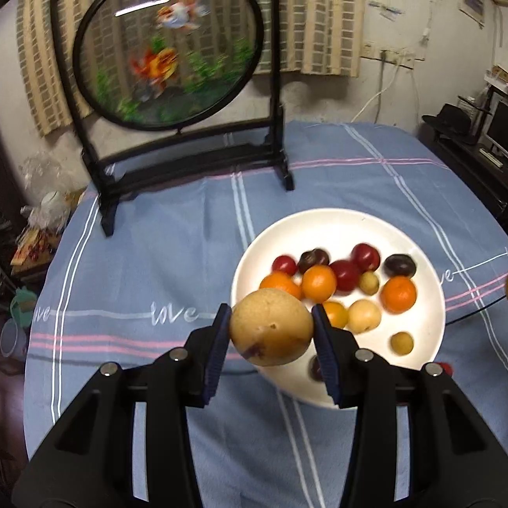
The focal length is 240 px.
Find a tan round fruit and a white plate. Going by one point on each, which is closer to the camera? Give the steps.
Tan round fruit: at (271, 327), depth ~ 10.1 cm
White plate: at (336, 230), depth ~ 32.7 cm
Compare the depths: 10.1 < 32.7
Answer: tan round fruit
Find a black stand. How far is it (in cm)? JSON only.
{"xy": [247, 156], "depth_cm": 42.2}
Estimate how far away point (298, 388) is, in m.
0.195
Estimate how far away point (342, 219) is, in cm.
32.7
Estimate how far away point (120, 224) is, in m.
0.368
